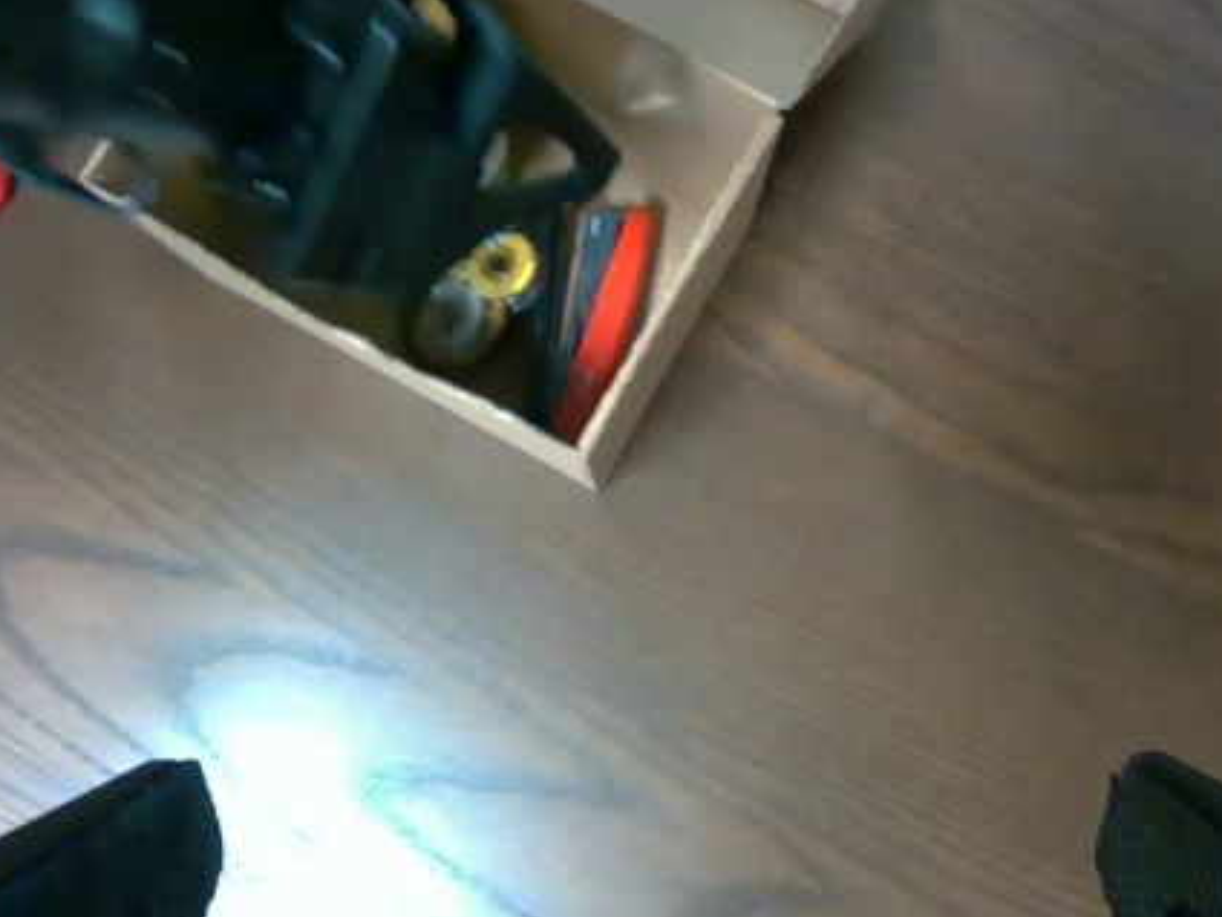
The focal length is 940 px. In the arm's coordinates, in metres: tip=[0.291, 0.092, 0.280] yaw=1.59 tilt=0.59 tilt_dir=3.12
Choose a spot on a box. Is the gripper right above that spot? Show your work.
Box: at (747, 30)
Where the gripper would land: (637, 683)
Offset right in the picture: about 0.039 m
Offset up in the picture: about 0.238 m
Picture right, in the arm's axes = (cos(yaw), sin(yaw)) = (cos(1.59), sin(1.59)) = (-0.019, 1.000)
Picture up, in the arm's axes = (-sin(yaw), cos(yaw)) = (-1.000, -0.019)
Move = offset right * picture right + offset up * picture up = 0.039 * (-0.019, 1.000) + 0.238 * (-1.000, -0.019) = (-0.239, 0.034) m
Target = tip + move = (0.291, 0.092) + (-0.239, 0.034) = (0.052, 0.126) m
Length of the move = sqrt((-0.239)^2 + 0.034^2) = 0.241 m
Lined up (within 0.02 m)? 0.241 >= 0.02, so no
